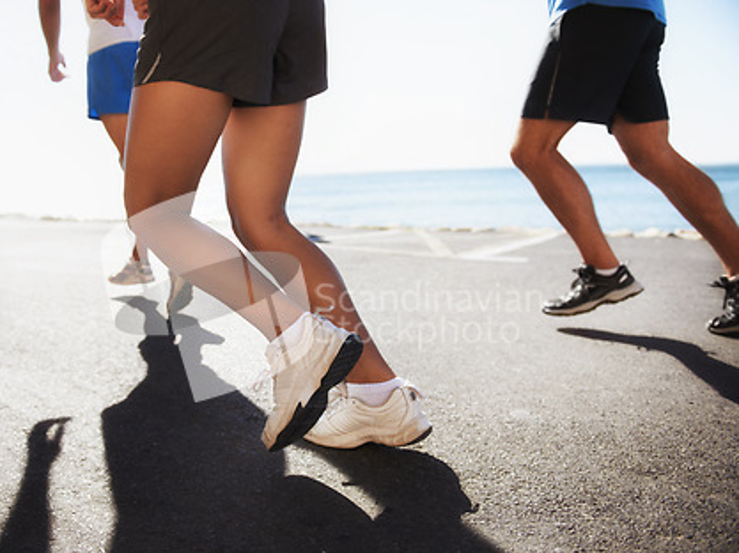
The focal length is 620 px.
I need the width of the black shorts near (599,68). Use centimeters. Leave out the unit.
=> 42.9
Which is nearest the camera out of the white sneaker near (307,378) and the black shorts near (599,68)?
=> white sneaker
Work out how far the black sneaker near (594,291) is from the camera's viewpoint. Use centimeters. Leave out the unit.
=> 192.8
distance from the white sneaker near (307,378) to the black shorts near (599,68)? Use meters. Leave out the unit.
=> 1.273
